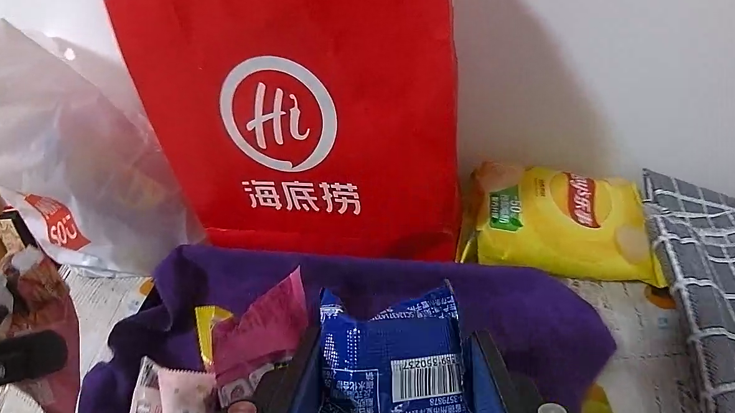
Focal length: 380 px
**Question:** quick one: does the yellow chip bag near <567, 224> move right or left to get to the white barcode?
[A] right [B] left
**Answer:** B

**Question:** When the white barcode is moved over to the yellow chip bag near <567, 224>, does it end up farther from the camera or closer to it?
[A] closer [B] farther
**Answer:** B

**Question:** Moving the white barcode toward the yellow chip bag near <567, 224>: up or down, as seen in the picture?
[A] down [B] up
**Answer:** B

